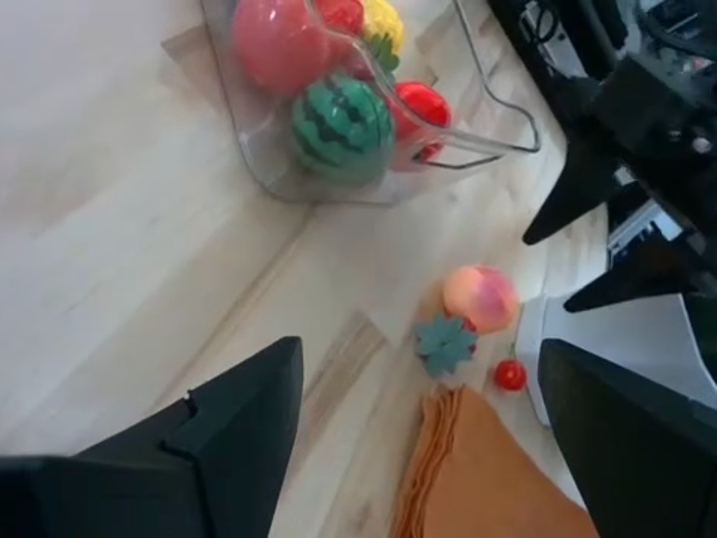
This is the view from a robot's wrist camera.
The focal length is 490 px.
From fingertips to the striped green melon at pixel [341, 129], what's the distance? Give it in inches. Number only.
6.8

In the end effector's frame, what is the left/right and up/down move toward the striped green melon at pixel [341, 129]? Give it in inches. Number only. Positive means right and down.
-1.2, -1.6

